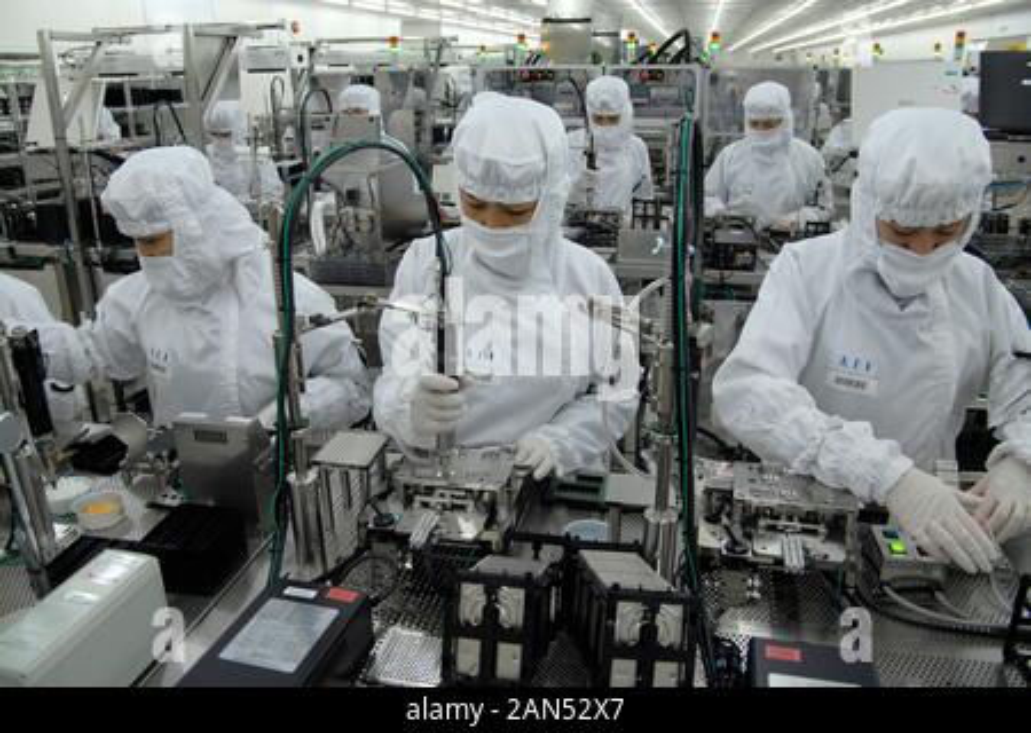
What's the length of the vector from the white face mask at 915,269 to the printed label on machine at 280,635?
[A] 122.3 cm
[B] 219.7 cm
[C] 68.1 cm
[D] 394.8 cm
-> A
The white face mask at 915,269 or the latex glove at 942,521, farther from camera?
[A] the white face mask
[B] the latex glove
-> A
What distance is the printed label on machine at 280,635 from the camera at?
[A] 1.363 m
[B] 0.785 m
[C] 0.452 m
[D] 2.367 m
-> A
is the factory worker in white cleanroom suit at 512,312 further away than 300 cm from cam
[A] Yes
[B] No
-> B
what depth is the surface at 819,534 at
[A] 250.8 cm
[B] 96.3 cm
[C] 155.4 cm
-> C
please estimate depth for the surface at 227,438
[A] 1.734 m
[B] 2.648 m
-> A
